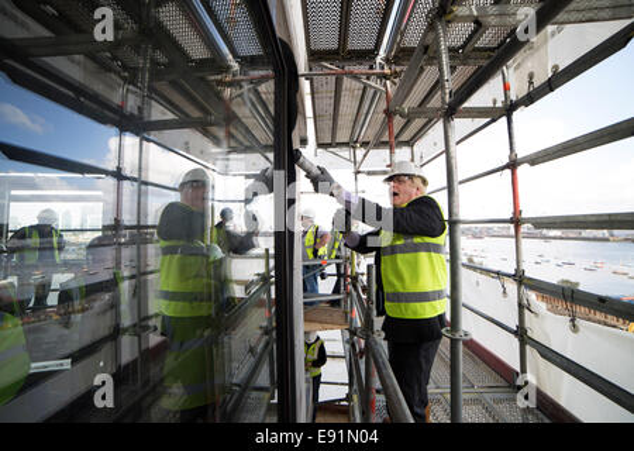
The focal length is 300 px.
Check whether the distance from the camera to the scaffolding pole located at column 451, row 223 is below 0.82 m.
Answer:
No.
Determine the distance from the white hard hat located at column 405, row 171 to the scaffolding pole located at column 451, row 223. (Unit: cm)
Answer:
74.9 cm.
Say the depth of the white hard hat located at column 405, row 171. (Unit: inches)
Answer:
92.6 in.
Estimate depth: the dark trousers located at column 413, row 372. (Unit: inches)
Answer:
82.6 in.
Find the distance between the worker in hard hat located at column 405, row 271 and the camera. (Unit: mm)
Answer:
2102 mm.
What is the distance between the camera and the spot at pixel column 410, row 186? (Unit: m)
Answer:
2.391 m.
